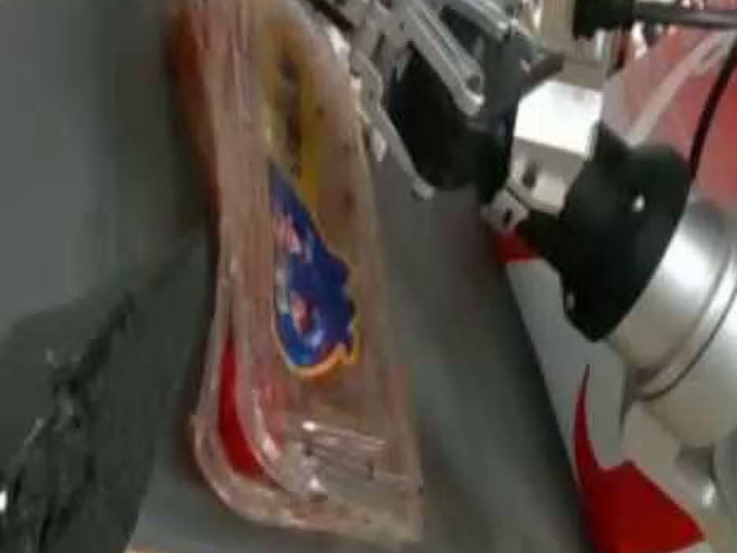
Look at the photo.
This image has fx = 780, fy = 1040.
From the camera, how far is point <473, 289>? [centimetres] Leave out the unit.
52.6
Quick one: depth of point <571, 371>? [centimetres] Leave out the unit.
51.0
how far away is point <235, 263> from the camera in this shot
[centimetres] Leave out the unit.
25.9
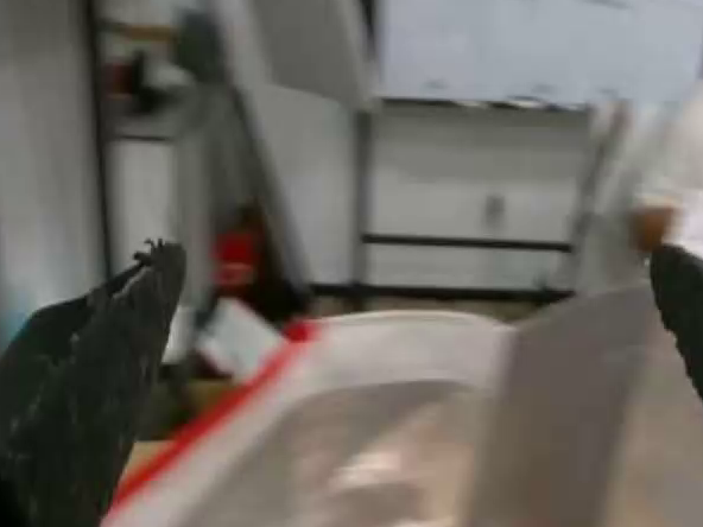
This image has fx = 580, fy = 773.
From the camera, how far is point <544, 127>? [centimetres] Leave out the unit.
296.4
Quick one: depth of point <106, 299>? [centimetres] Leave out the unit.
9.8
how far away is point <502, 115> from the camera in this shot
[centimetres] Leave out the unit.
293.3
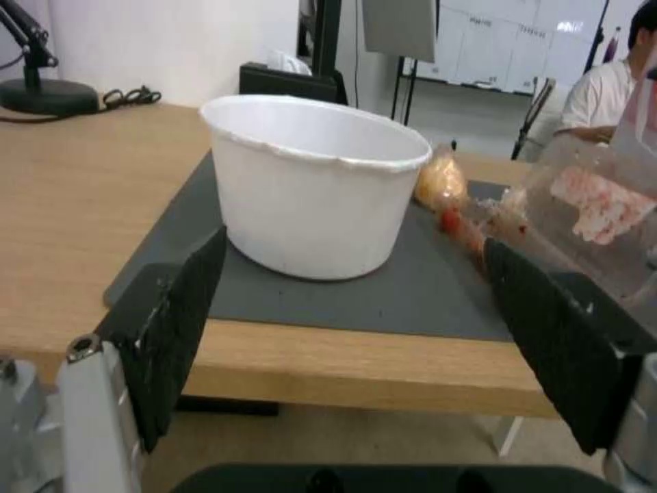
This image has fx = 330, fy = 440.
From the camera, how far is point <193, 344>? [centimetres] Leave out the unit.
10.2
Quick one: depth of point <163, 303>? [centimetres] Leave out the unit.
8.6
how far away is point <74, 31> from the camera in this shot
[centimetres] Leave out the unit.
74.2
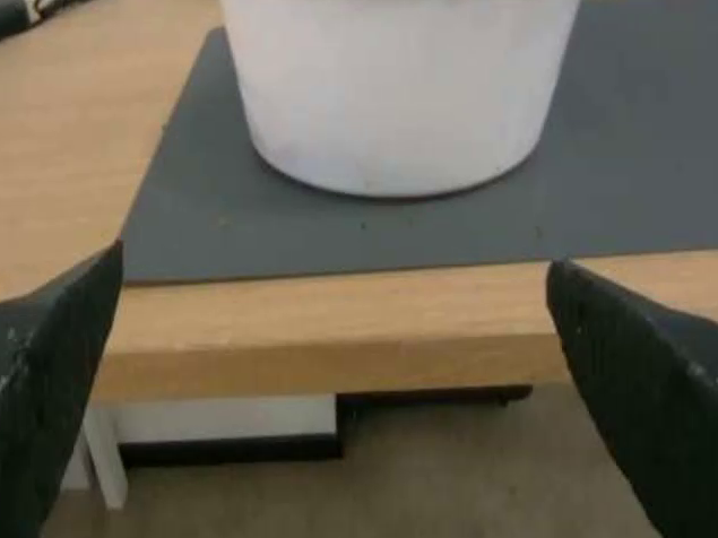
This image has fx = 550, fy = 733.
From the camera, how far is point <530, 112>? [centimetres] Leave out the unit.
31.5
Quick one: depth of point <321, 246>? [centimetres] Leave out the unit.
28.4
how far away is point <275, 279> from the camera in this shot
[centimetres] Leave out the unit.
26.8
